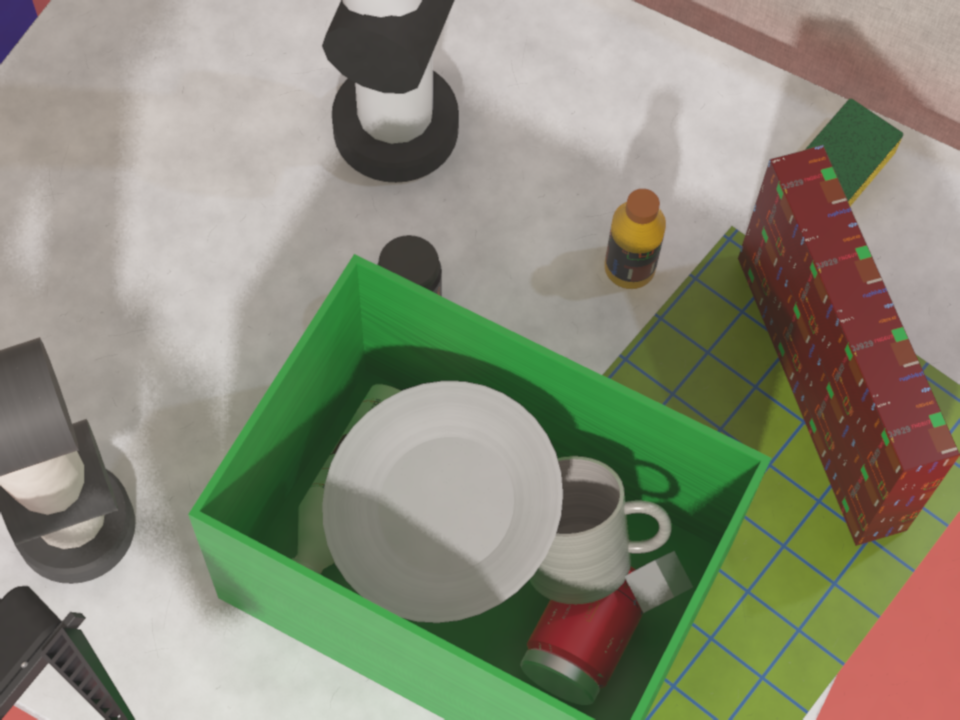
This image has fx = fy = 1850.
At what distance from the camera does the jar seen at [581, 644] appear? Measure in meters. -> 1.55 m
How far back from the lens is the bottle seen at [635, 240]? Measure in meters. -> 1.69 m
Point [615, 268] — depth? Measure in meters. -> 1.75 m
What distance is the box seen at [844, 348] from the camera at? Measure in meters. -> 1.56 m
